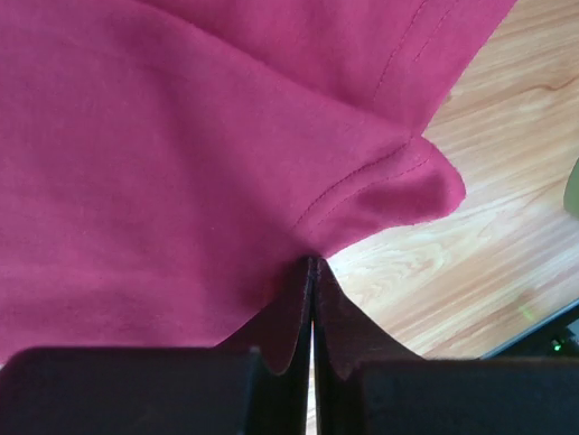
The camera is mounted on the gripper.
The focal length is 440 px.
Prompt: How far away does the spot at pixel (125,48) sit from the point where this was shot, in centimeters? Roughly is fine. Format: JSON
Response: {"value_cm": 8}

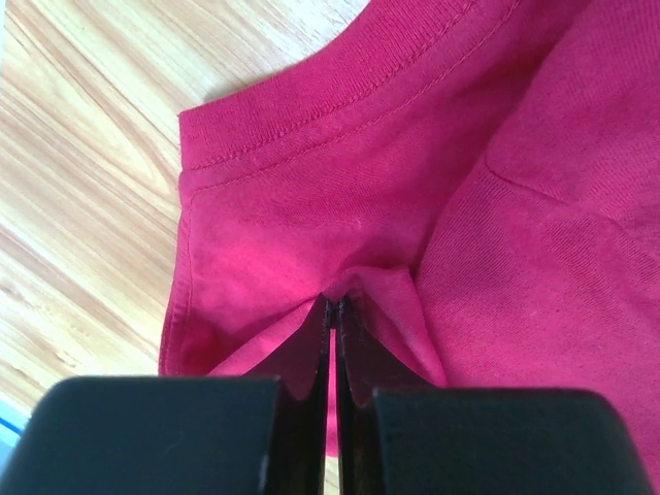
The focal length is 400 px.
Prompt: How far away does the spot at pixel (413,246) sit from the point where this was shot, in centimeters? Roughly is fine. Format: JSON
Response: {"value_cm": 14}

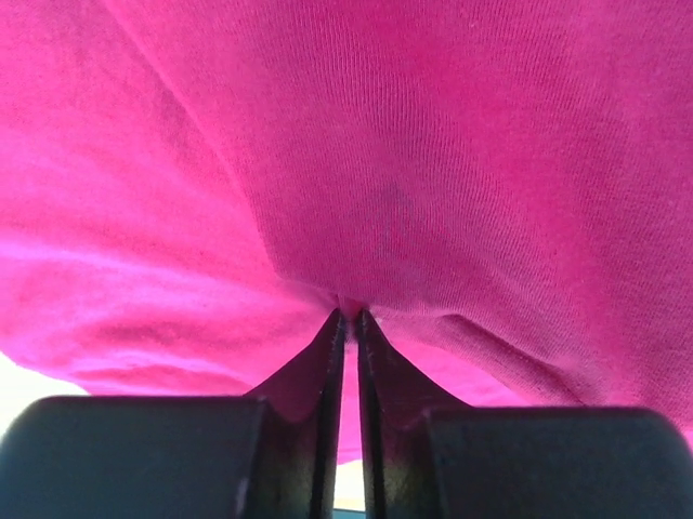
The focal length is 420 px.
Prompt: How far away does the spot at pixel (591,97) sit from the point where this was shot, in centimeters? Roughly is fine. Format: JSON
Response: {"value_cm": 8}

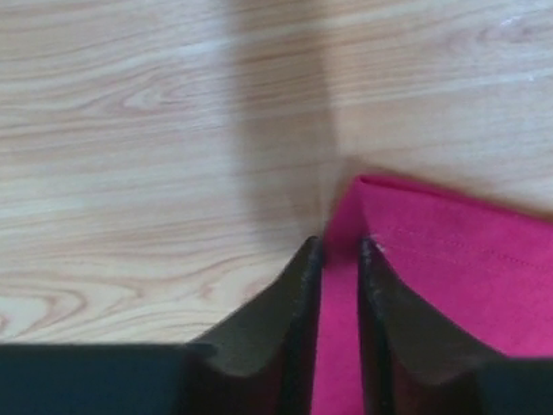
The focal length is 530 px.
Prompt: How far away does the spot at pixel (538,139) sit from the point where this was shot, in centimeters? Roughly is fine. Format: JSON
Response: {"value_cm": 12}

